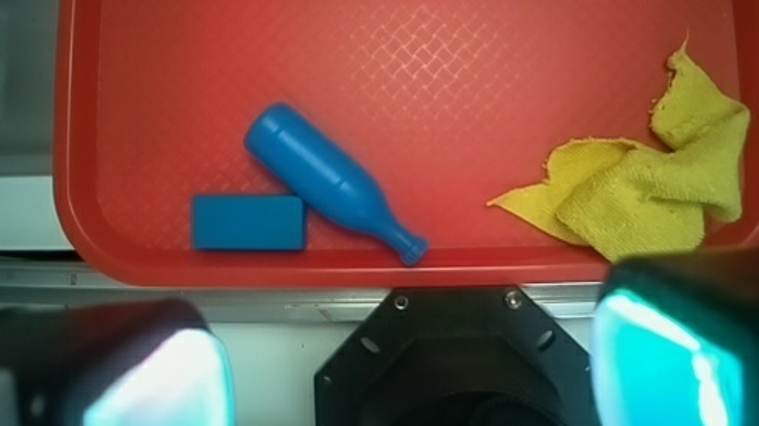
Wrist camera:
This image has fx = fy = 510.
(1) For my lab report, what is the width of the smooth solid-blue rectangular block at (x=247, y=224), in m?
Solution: 0.030
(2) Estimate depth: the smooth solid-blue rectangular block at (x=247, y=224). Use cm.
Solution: 26.9
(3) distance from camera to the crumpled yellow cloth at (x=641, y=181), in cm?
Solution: 26.6
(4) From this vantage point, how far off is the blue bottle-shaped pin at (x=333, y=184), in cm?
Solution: 25.8
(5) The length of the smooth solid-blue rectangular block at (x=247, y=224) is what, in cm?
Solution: 6.2
